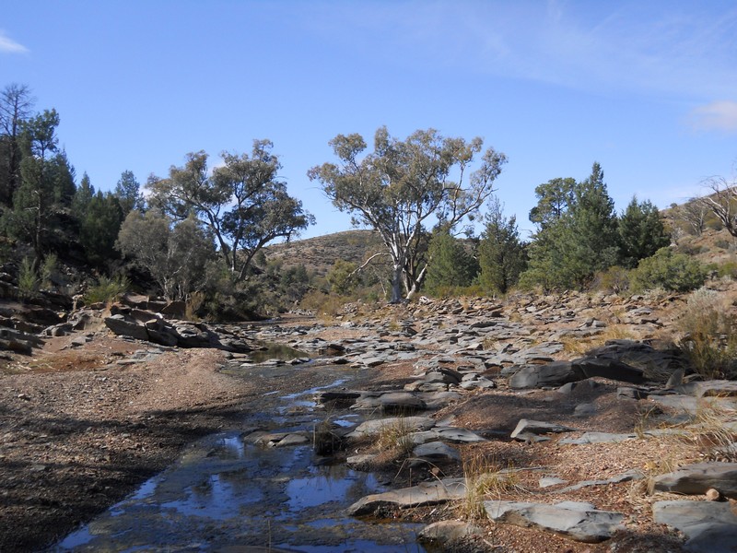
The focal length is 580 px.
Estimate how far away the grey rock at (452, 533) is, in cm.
364.6
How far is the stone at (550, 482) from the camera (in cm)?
425.4
